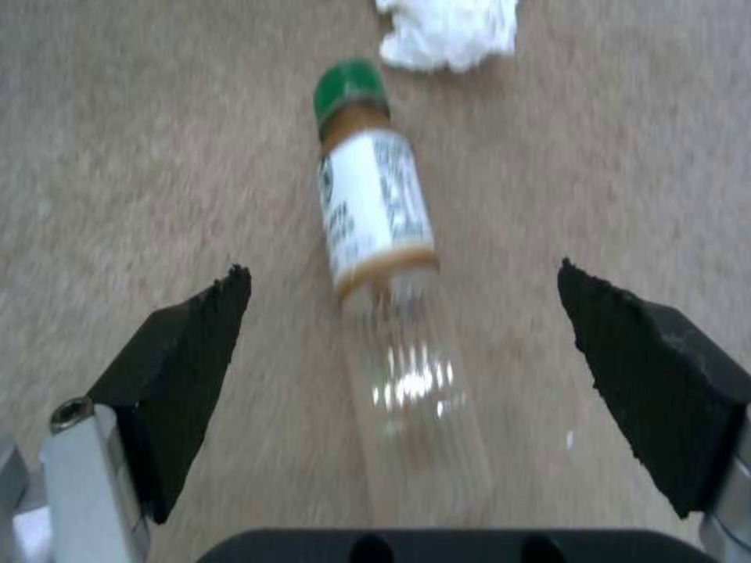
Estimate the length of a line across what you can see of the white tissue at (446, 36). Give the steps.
Actual span ≈ 7.7 cm
Edge pixels: (386, 36), (514, 36)
Apparent span = 514 - 386 = 128 px
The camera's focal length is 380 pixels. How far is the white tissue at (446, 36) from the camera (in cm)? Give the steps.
Distance from the camera = focal length × actual span / apparent span = 380 × 7.7 / 128 = 22.9 cm
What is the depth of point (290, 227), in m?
0.22
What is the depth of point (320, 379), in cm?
19.9
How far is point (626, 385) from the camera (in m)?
0.10
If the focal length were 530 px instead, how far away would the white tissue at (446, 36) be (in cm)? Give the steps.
Distance from the camera = focal length × actual span / apparent span = 530 × 7.7 / 128 = 31.9 cm
